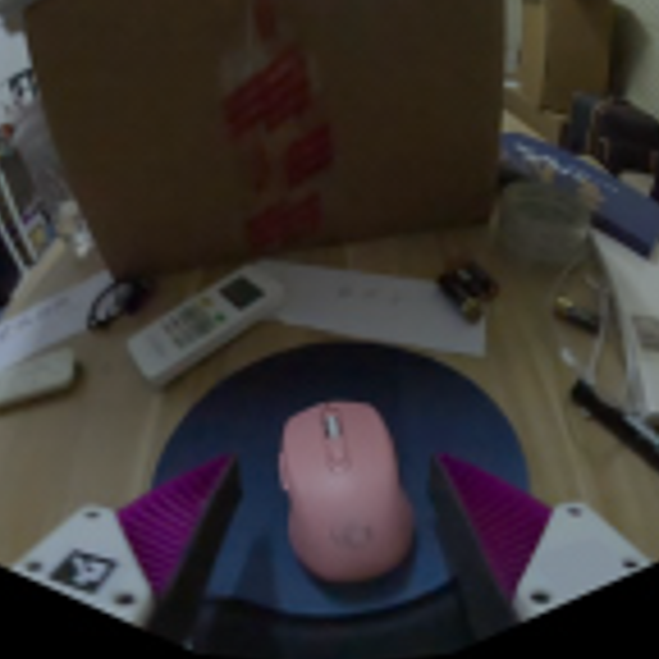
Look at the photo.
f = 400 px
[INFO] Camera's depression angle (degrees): 46
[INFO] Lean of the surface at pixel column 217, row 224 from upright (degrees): 3
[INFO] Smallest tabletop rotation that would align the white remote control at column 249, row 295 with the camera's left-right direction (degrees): 43
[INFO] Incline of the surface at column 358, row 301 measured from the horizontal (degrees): 1
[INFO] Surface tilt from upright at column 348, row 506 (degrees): 86
